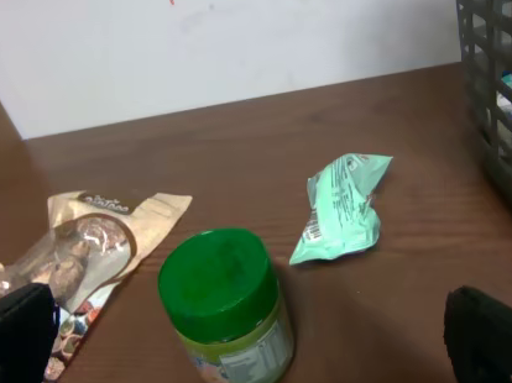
<question>Does the end effector need a leftward or rightward shift to align with the mint packet seen at x=340, y=230?</question>
<answer>right</answer>
<question>Tell me how far into the scene the green-lidded jar sits, measured from the camera. A rough figure will do.</question>
<answer>approx. 21 centimetres</answer>
<question>Would the mint packet seen at x=340, y=230 remain out ahead of the end effector after it moves 30 centimetres forward? Answer yes or no.</question>
<answer>no</answer>
<question>Test item: indicate whether the green-lidded jar is located left or right of the gripper.</question>
<answer>left</answer>
